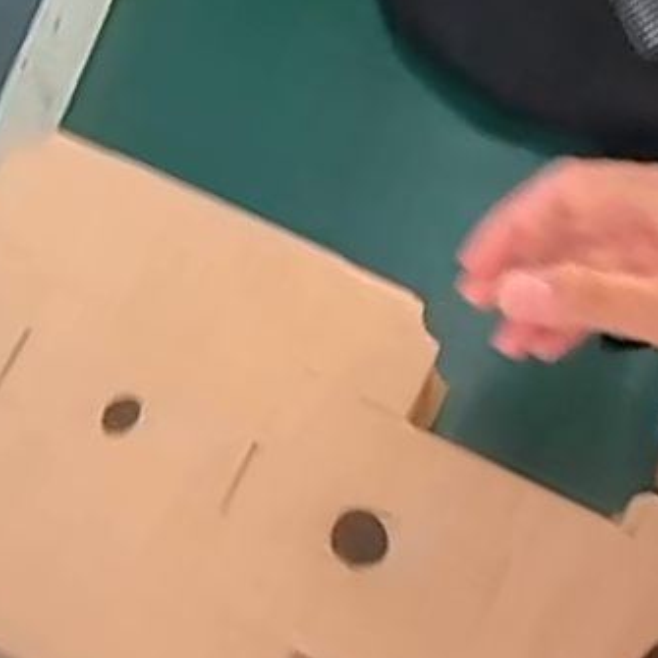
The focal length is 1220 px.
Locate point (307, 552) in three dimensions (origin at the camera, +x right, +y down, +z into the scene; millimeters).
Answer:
(-8, 85, 472)

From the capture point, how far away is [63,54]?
665 mm

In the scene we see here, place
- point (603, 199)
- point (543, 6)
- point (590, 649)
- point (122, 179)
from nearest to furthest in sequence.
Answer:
point (603, 199), point (590, 649), point (122, 179), point (543, 6)

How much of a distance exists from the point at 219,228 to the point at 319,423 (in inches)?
3.46

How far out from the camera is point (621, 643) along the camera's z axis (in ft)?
1.504

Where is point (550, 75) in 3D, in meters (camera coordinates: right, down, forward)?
(0.115, -0.132, 0.623)

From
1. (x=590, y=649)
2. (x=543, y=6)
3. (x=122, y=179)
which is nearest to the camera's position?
(x=590, y=649)

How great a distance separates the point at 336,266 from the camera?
1.616ft

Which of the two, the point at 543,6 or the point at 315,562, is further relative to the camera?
the point at 543,6

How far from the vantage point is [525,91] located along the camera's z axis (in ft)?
2.062

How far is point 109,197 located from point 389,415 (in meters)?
0.145

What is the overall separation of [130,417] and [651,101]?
312 millimetres

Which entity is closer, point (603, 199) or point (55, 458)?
point (603, 199)

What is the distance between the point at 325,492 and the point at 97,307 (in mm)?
118

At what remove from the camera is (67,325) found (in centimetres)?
49.6

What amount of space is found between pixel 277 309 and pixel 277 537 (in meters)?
0.088

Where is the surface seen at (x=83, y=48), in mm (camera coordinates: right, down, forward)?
(-136, -156, 670)

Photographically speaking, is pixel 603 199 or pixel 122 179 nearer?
pixel 603 199

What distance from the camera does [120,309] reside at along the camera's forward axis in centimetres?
49.4

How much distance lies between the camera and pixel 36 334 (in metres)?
0.496

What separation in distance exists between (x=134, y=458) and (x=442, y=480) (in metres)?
0.121

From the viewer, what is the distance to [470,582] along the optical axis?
0.468 metres

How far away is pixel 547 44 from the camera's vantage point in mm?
620
